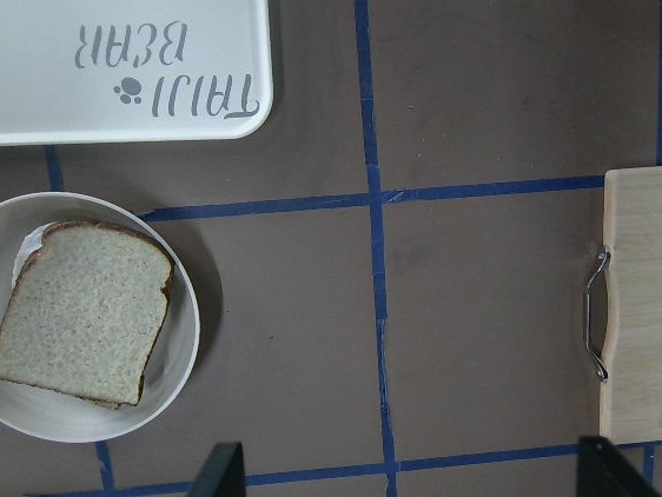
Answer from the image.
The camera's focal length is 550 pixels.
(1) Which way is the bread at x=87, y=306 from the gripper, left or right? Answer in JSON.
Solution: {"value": "left"}
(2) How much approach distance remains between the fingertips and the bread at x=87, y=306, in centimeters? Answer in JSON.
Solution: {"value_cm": 24.1}
